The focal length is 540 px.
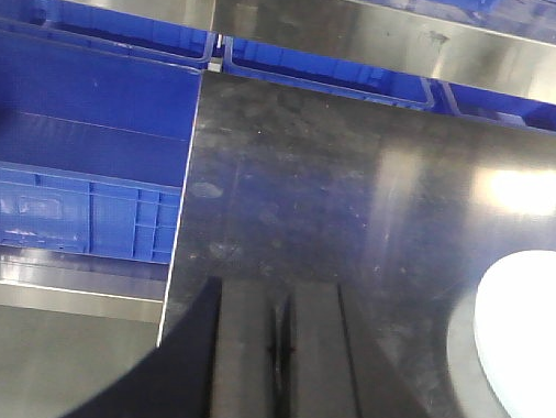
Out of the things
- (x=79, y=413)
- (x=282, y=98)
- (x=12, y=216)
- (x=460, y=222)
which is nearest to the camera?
(x=79, y=413)

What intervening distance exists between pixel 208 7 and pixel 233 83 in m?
0.092

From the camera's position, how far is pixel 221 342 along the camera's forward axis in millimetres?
95

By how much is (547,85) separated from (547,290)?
8.18 inches

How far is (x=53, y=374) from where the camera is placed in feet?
4.024

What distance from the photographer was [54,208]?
71.3 cm

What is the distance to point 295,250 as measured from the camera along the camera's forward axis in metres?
0.385

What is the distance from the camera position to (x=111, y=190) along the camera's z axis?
0.695 meters

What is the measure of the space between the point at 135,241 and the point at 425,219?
1.539 feet

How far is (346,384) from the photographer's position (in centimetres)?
8.6

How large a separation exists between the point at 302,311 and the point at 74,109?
39.27 inches

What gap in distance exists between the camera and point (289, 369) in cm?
9.0

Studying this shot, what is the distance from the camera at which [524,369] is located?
353 millimetres

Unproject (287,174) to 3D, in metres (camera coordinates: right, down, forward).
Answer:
(0.008, -0.028, 0.444)

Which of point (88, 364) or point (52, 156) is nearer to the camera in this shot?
point (52, 156)

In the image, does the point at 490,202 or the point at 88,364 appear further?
the point at 88,364

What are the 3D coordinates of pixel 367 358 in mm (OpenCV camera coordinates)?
(15, 25, 93)

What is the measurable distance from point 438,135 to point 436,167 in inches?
1.96

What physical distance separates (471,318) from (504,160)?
0.217 m

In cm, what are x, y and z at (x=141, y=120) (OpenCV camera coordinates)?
(-25.9, -16.8, 101.9)

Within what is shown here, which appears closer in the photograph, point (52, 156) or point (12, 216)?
point (12, 216)

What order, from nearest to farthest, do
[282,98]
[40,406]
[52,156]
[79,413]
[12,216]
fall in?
[79,413] < [282,98] < [12,216] < [52,156] < [40,406]

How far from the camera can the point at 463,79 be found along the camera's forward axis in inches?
19.74
